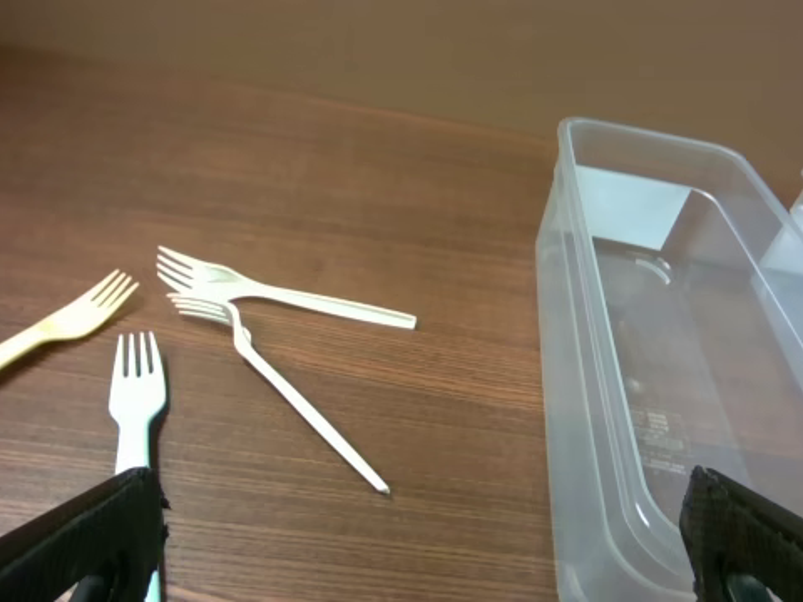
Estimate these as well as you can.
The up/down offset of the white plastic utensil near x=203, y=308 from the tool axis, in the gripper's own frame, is 0.07 m down.
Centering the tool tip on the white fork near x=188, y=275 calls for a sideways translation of 0.15 m left.
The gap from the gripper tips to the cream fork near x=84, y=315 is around 0.29 m.
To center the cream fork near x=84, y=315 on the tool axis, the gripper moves 0.19 m left and 0.07 m down.
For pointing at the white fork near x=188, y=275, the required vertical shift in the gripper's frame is down.
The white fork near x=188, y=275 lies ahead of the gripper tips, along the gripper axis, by 0.25 m.
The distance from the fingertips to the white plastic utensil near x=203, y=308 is 0.27 m.
